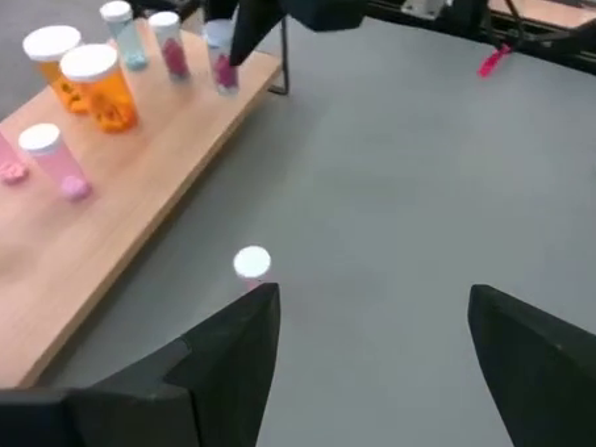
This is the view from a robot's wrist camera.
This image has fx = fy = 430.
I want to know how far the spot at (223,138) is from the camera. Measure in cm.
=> 41.6 cm
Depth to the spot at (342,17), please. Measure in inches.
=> 11.1 in
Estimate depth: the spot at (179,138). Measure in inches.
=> 16.1 in
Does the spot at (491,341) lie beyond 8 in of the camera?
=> no
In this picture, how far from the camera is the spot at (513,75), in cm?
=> 54.1 cm
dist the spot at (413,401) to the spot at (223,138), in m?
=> 0.286 m
